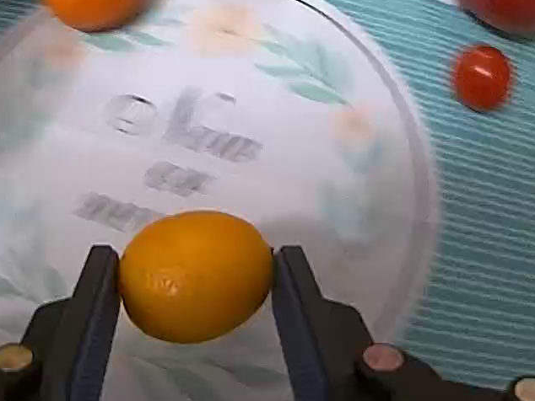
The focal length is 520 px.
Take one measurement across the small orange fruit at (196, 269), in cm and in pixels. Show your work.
Real size: about 3.0 cm
Edge pixels: (196, 211), (196, 344)
Size in the image = 344 - 211 = 133 px
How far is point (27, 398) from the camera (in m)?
0.07
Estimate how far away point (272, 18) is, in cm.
22.2
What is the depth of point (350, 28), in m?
0.22
